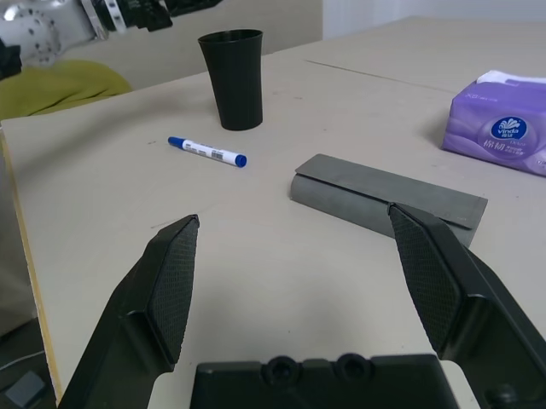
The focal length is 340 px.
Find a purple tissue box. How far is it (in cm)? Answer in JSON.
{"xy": [497, 118], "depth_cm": 32.9}
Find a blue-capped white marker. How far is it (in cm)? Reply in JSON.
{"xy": [226, 157], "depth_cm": 39.9}
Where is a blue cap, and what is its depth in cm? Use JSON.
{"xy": [175, 141], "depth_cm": 44.9}
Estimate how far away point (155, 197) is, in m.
0.36
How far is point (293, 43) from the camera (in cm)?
138.9
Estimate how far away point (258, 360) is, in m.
0.20
